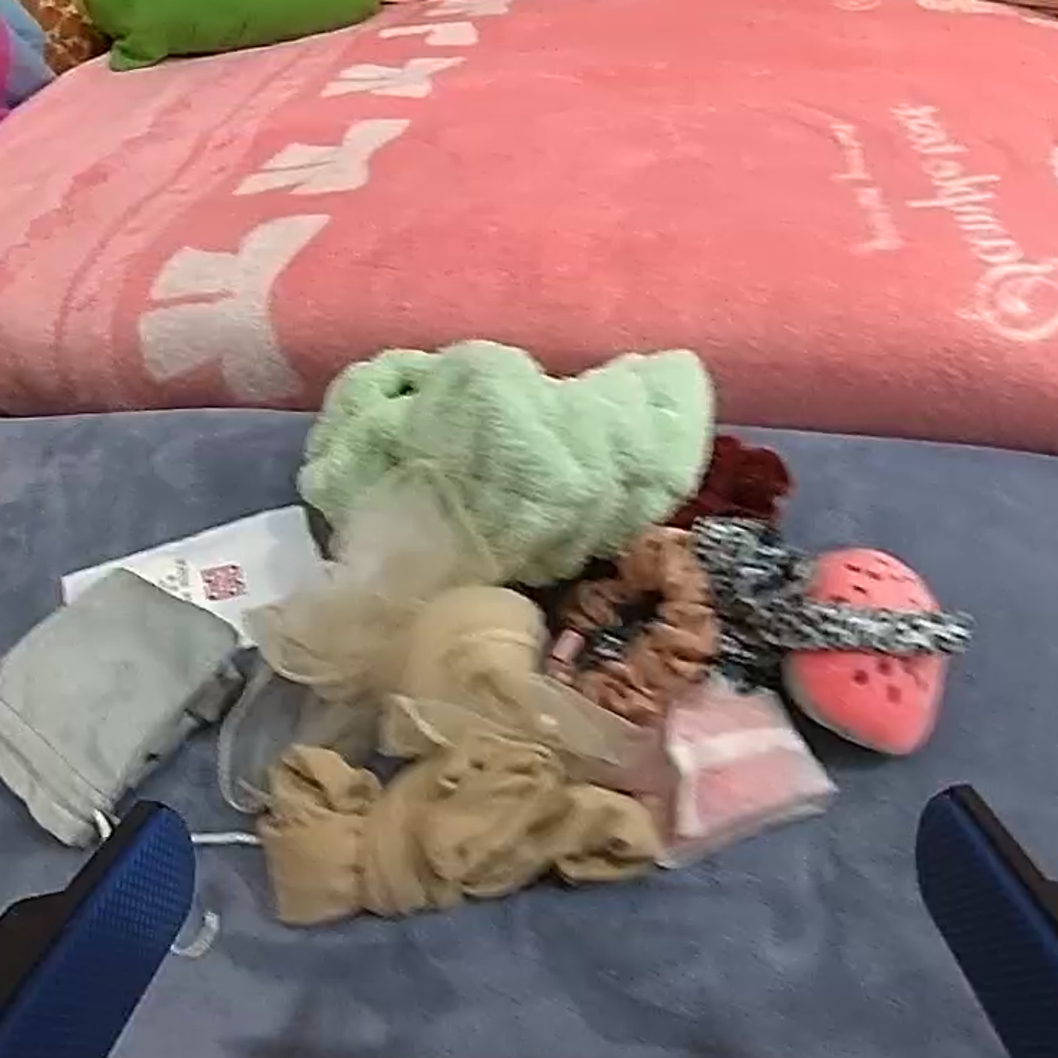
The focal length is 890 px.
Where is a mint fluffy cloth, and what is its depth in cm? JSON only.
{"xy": [559, 471], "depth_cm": 24.8}
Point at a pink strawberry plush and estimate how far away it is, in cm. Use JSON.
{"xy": [870, 698], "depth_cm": 25.2}
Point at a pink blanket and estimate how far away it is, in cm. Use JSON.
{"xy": [949, 218], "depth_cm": 41.1}
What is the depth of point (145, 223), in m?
0.467
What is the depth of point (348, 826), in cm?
23.1
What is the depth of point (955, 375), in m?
0.362
